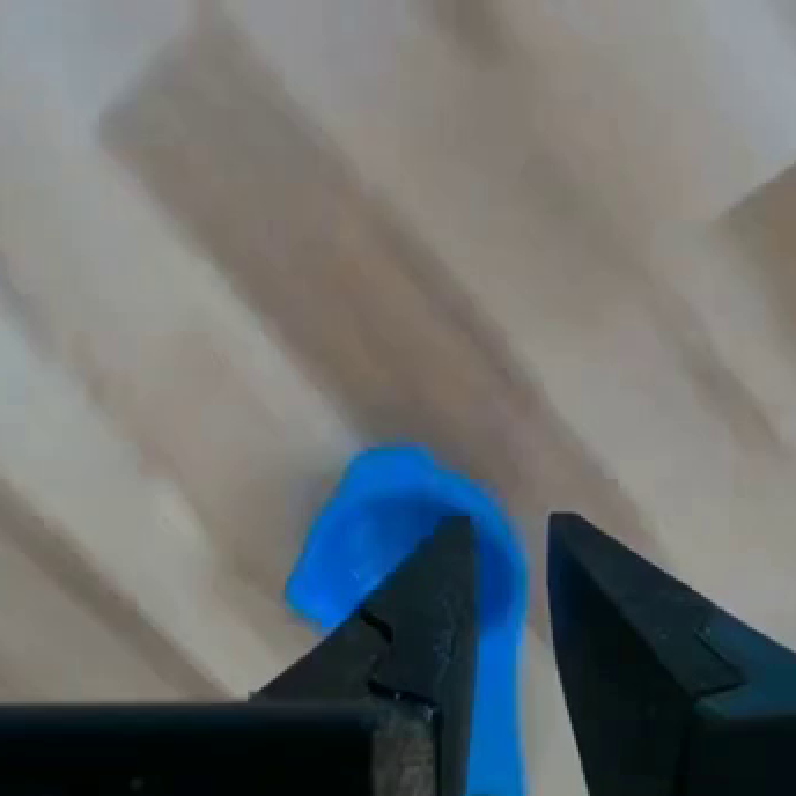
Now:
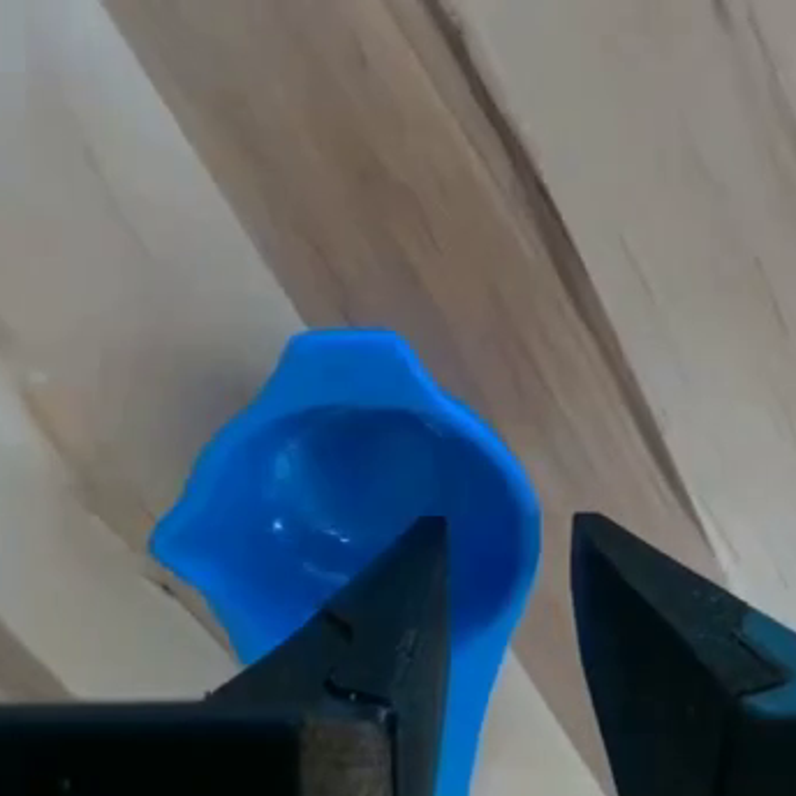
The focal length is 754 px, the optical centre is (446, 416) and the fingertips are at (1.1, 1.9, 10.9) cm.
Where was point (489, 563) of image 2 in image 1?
[493, 596]
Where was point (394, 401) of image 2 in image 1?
[425, 485]
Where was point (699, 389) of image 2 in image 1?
[630, 449]
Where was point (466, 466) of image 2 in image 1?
[473, 523]
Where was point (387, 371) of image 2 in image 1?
[419, 466]
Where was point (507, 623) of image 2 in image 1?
[511, 637]
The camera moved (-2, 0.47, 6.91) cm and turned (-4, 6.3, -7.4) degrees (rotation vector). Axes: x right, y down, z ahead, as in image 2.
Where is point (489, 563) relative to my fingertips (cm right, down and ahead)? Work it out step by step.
In image 1: (493, 596)
Lens distortion: small
Without the rotation = (493, 596) rotated by (4, -6.3, 7.4) degrees = (390, 541)
Parallax in x = 390 - 489 = -99 px
Pixels from centre = 390 - 446 = -56 px
Depth = (focal length · move right - pixels from centre · move ahead) / parallax = (754 · (-2) - (-56) · 6.91) / (-99) = (-1508 - (-386.96)) / (-99) = -1121.04 / (-99) = 11.3 cm
Right of the camera = (x - centre x) · depth / focal length = (489 - 446) · 11.3 / 754 = 0.6 cm
Down from the camera = (y - centre y) · depth / focal length = (563 - 416) · 11.3 / 754 = 2.2 cm
Offset = (right, down, depth) - fingertips = (0.6, 2.2, 11.3) - (1.1, 1.9, 10.9) = (-0.5, 0.3, 0.4) cm
Would closing now pinch that exact spot? yes
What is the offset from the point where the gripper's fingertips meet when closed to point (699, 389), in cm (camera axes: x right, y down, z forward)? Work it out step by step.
In image 1: (630, 449)
Lens distortion: small
Without the rotation = (630, 449) rotated by (4, -6.3, 7.4) degrees = (542, 414)
Parallax in x = 542 - 699 = -157 px
Pixels from centre = 542 - 446 = 96 px
Depth = (focal length · move right - pixels from centre · move ahead) / parallax = (754 · (-2) - 96 · 6.91) / (-157) = (-1508 - 663.36) / (-157) = -2171.36 / (-157) = 13.8 cm
Right of the camera = (x - centre x) · depth / focal length = (699 - 446) · 13.8 / 754 = 4.6 cm
Down from the camera = (y - centre y) · depth / focal length = (389 - 416) · 13.8 / 754 = -0.5 cm
Offset = (right, down, depth) - fingertips = (4.6, -0.5, 13.8) - (1.1, 1.9, 10.9) = (3.5, -2.4, 2.9) cm
Would closing now pinch that exact spot? no
